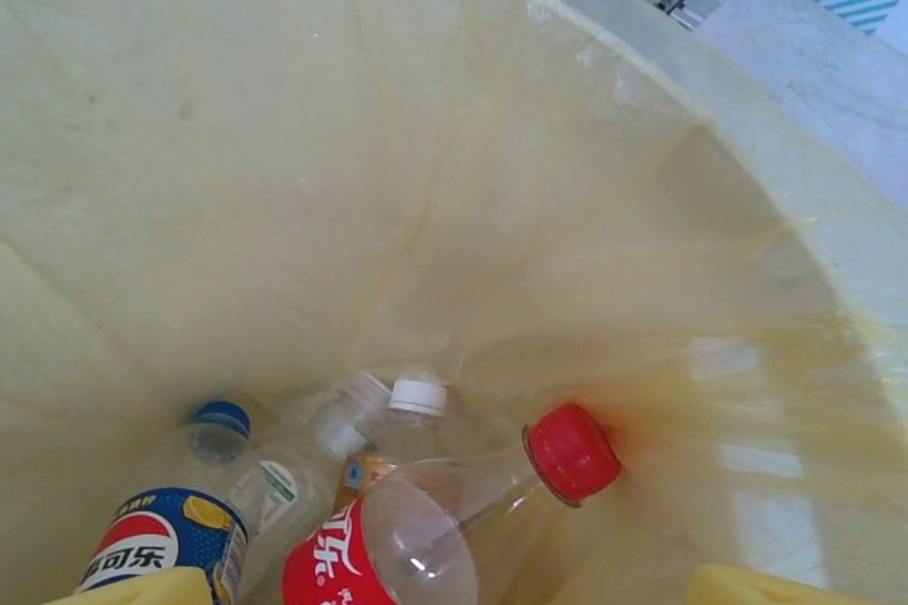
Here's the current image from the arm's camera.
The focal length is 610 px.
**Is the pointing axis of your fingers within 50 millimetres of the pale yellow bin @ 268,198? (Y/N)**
N

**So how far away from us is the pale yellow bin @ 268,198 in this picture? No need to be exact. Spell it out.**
two hundred eleven millimetres

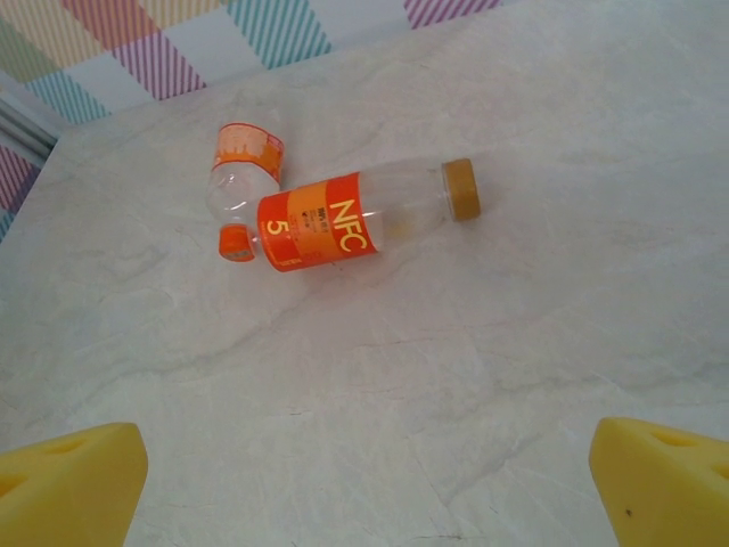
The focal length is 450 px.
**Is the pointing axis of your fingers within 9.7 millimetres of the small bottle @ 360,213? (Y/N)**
N

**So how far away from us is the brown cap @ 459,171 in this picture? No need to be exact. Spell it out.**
two hundred eighty-four millimetres

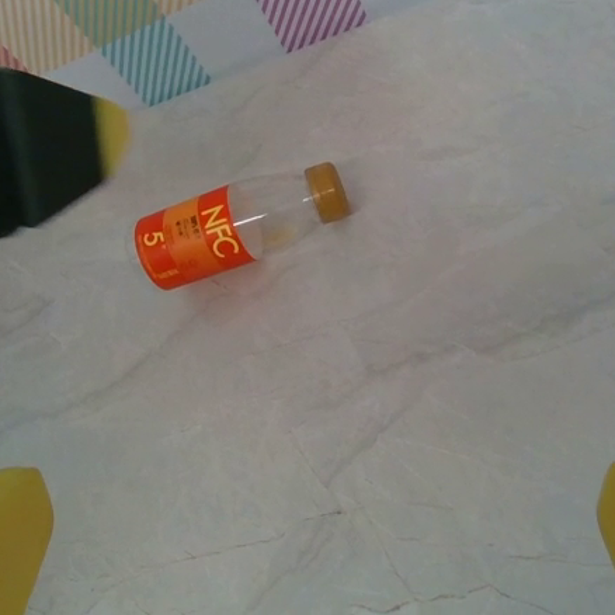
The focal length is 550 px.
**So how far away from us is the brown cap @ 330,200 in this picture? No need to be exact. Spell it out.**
three hundred seventy-one millimetres

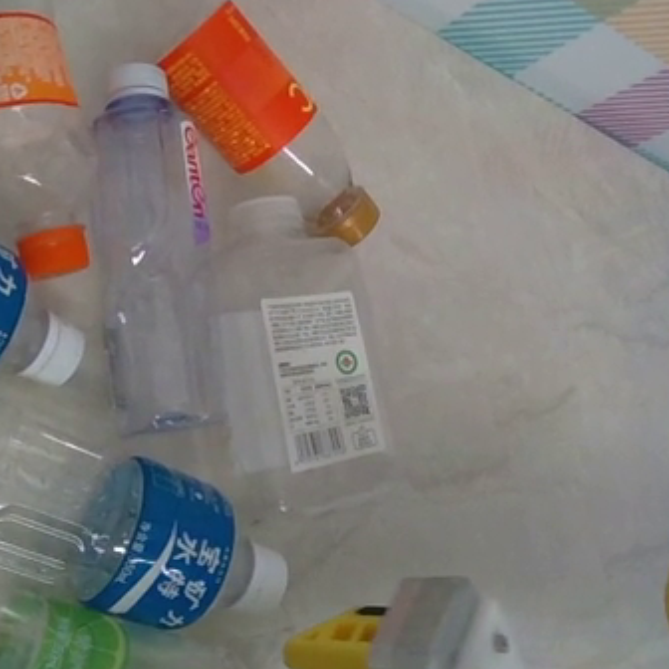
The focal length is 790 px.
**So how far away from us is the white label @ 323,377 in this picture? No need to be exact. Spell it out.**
three hundred ninety-two millimetres

